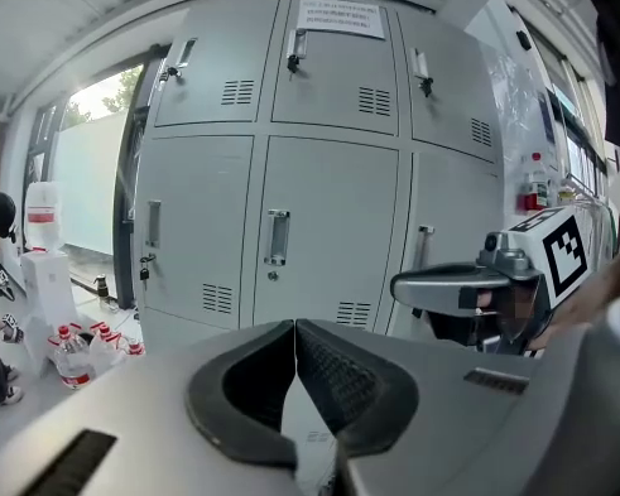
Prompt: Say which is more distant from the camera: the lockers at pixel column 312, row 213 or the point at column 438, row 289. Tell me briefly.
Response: Probably the lockers at pixel column 312, row 213.

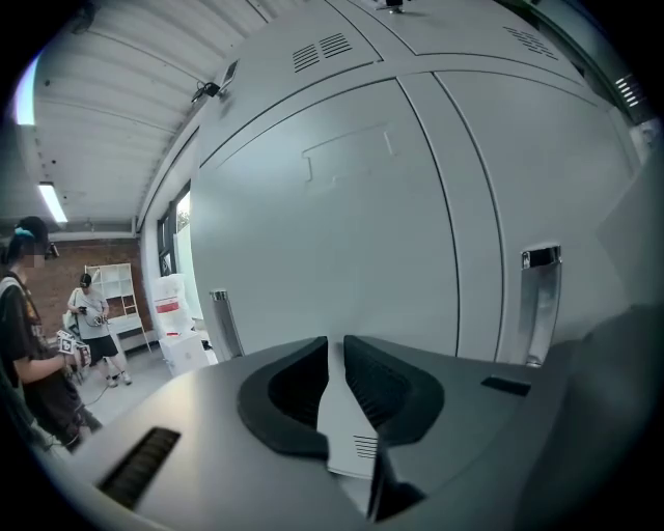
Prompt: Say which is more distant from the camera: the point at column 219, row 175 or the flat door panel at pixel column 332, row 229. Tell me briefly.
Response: Probably the point at column 219, row 175.

